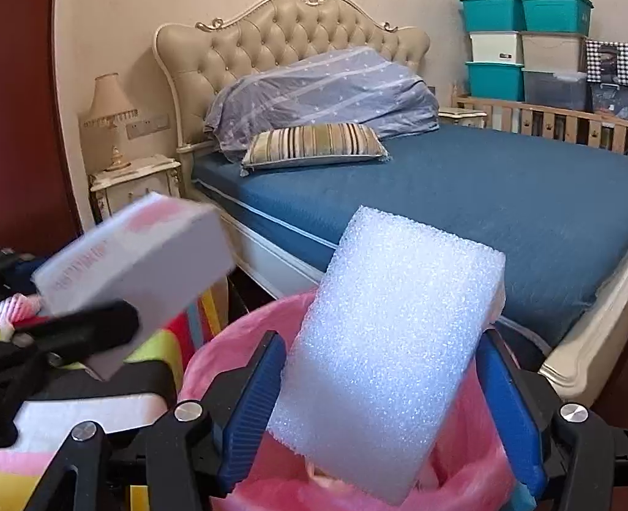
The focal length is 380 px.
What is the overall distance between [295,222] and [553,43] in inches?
100.33

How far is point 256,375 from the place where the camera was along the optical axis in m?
0.104

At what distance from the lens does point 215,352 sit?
278mm

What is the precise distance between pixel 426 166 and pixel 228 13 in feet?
5.108

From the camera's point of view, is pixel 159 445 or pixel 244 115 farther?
pixel 244 115

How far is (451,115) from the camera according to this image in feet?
8.786

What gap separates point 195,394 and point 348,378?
16.7cm

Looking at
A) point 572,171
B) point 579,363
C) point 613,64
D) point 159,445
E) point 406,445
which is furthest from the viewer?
point 613,64

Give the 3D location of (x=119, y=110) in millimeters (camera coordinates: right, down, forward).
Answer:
(-984, -684, 1590)

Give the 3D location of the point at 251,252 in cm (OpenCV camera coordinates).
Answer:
(-23.8, -1.2, 142.4)

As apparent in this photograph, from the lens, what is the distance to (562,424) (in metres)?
0.064

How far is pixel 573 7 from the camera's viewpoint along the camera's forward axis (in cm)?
180.1

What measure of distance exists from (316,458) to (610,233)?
35.27 inches

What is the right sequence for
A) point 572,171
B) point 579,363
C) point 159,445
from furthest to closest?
point 572,171, point 579,363, point 159,445

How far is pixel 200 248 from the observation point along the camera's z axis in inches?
6.82

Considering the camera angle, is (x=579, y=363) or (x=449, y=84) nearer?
(x=579, y=363)

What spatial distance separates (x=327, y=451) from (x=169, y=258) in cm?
10.4

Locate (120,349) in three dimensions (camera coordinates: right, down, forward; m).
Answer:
(-0.085, 0.040, 0.145)

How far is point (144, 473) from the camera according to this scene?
70 mm

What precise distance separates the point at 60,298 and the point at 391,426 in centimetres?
14.1

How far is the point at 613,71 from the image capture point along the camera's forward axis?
1.776 meters

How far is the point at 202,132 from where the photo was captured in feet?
6.355

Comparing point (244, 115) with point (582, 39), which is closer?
point (244, 115)
